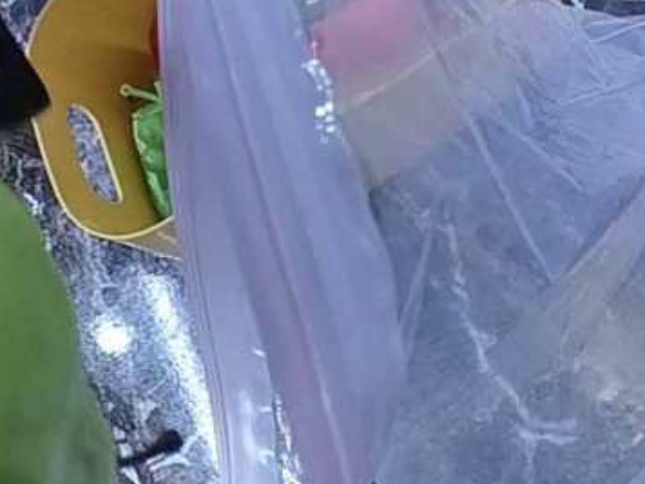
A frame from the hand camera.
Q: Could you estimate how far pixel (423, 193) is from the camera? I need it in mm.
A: 302 millimeters
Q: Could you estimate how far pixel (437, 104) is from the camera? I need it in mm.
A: 311 millimeters
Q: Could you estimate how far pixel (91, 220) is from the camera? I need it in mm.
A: 321 millimeters
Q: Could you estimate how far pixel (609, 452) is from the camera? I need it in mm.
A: 291 millimeters
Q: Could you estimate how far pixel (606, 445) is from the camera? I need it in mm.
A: 291 millimeters
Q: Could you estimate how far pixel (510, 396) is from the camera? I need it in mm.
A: 293 millimeters
